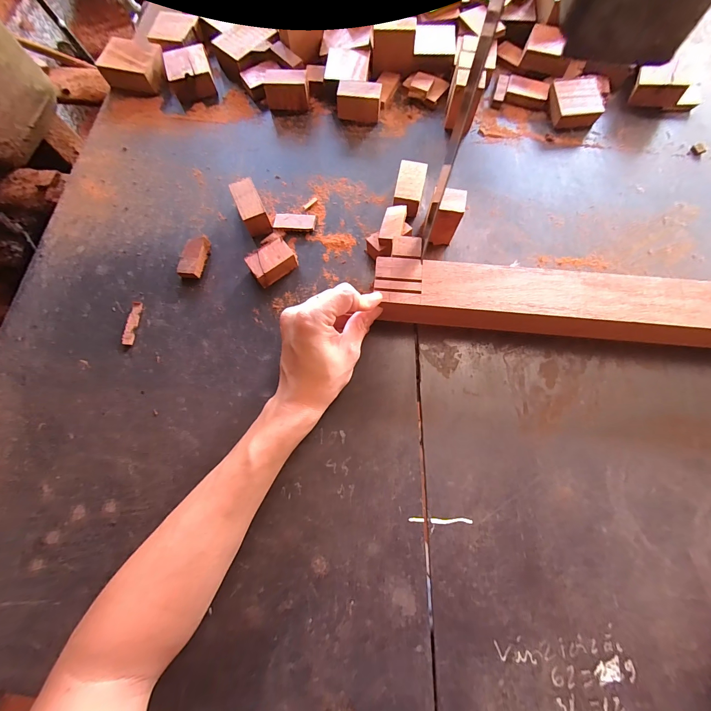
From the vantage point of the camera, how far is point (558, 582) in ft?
0.95

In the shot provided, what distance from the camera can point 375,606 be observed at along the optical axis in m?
0.29

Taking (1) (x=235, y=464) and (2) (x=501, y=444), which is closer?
(1) (x=235, y=464)

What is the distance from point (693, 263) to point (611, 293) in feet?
0.52

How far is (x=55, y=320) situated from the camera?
1.208 feet

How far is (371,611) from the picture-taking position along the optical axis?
28.7 cm

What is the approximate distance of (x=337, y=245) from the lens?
1.272ft

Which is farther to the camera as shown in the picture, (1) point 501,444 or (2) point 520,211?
(2) point 520,211

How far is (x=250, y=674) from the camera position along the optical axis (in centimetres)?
27.4

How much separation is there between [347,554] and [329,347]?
0.627 ft

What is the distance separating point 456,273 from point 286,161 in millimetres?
276

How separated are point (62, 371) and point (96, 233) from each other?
0.17m

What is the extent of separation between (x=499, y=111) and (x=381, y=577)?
0.57 metres

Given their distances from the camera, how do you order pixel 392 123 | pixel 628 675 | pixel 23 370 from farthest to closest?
1. pixel 392 123
2. pixel 23 370
3. pixel 628 675

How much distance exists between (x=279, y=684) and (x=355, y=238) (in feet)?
1.43

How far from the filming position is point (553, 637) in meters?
0.28

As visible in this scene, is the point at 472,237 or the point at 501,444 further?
the point at 472,237

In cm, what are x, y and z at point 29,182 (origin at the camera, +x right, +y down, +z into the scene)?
(-47.8, -25.3, 47.8)

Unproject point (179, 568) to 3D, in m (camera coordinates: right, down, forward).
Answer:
(-0.129, 0.157, 0.240)

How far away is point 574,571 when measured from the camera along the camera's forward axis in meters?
0.29

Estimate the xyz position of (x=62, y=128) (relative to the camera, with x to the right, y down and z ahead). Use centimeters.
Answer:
(-57.0, -44.2, 63.4)

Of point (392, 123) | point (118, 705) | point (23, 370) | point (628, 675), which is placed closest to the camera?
point (118, 705)

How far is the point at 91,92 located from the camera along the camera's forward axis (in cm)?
52.8
